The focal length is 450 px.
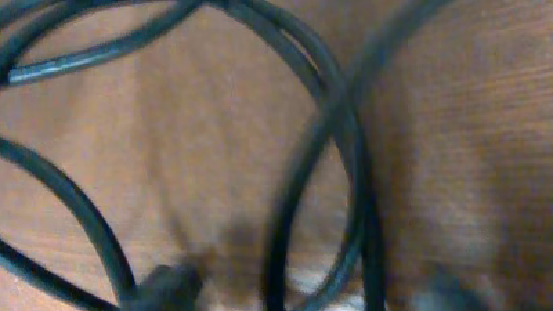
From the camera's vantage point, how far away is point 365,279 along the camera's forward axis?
0.13 m

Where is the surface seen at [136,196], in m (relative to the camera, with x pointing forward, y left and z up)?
(0.240, 0.072, -0.021)

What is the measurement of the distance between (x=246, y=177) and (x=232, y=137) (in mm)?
18

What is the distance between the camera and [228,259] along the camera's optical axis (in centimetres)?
18.0

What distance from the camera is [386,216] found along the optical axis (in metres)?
0.13

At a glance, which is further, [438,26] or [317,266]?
[317,266]

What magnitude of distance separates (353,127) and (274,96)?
1.58 inches

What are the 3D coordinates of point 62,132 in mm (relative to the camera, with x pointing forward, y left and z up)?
(333, 152, 17)

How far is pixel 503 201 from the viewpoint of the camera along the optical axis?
102mm

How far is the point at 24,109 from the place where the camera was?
412 millimetres

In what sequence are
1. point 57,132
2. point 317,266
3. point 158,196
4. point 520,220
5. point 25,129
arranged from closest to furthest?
point 520,220 → point 317,266 → point 158,196 → point 57,132 → point 25,129

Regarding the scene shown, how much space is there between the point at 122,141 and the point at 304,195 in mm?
145

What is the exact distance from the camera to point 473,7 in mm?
108

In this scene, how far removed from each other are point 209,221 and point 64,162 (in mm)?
182

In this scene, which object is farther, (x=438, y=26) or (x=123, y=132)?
(x=123, y=132)

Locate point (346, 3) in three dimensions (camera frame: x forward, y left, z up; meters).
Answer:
(0.140, -0.022, 0.049)

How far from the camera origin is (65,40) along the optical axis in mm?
343

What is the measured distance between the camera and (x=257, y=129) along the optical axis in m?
0.17

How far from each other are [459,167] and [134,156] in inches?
7.10

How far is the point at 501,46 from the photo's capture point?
10.3cm

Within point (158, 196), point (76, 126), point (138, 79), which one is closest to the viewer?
point (158, 196)

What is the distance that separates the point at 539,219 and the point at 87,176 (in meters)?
0.26

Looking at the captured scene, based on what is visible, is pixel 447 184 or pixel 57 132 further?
pixel 57 132
